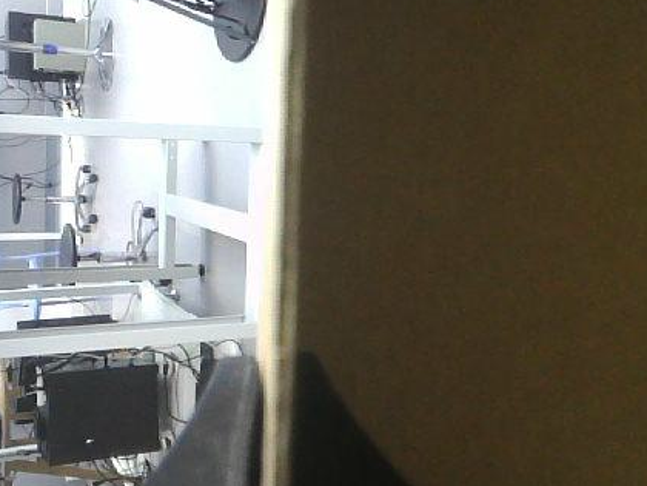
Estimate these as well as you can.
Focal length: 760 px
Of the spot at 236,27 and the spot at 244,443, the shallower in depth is the spot at 244,443.
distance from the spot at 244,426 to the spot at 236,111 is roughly 8.5 feet
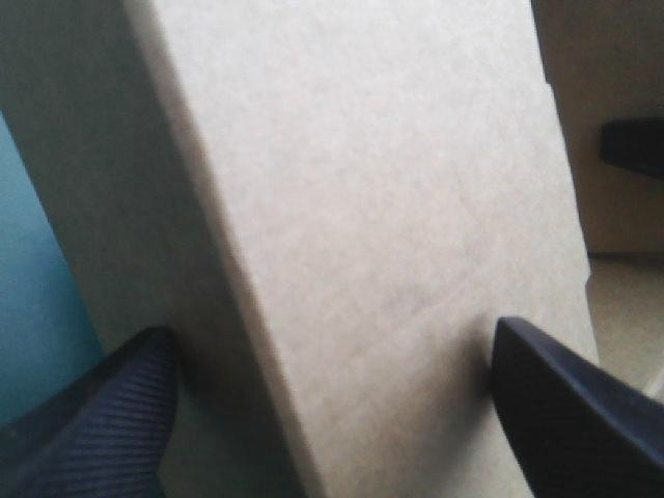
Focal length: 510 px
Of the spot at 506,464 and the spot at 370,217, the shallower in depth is the spot at 370,217.
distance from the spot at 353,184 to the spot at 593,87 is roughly 0.7 feet
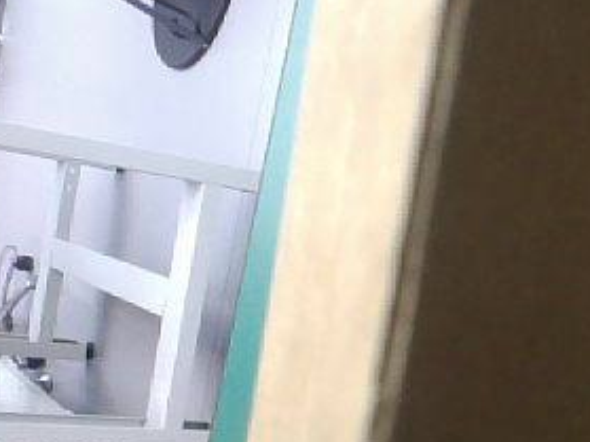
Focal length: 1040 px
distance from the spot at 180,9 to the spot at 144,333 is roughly 2.6 feet
